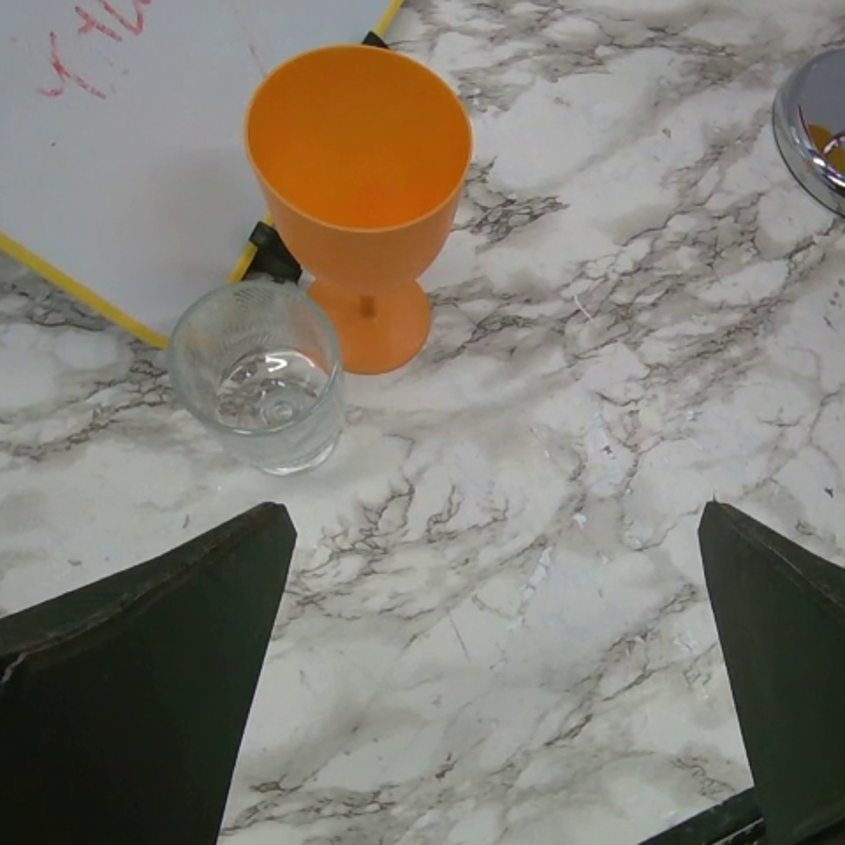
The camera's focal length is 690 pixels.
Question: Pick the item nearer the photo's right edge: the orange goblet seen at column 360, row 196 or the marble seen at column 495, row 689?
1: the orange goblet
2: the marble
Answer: 2: the marble

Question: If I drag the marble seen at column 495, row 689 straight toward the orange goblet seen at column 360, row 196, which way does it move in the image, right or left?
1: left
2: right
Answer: 1: left

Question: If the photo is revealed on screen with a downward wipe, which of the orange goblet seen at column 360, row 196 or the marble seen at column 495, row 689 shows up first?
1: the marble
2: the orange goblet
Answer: 2: the orange goblet

